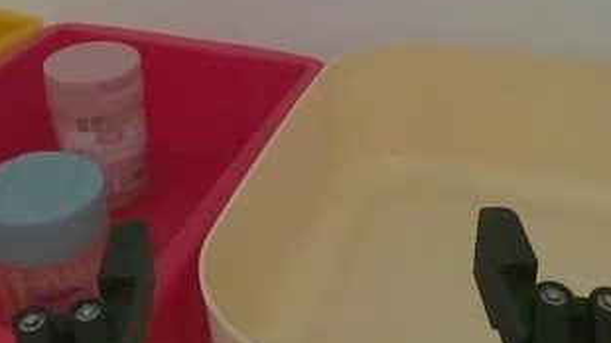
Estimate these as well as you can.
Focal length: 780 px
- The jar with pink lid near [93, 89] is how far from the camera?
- About 38.4 cm.
